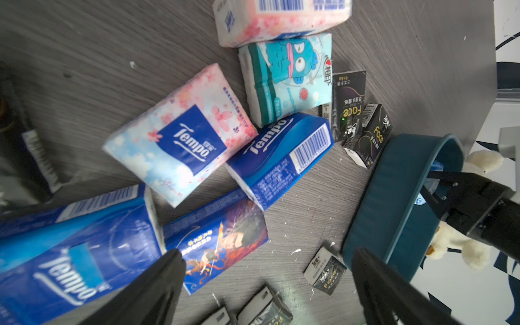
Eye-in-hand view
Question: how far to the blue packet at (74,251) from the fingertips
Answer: 98 mm

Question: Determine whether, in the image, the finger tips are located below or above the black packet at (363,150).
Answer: below

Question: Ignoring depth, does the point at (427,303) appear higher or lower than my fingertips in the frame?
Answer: lower

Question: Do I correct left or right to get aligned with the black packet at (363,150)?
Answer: right

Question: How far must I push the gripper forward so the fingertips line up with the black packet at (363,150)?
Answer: 133 mm

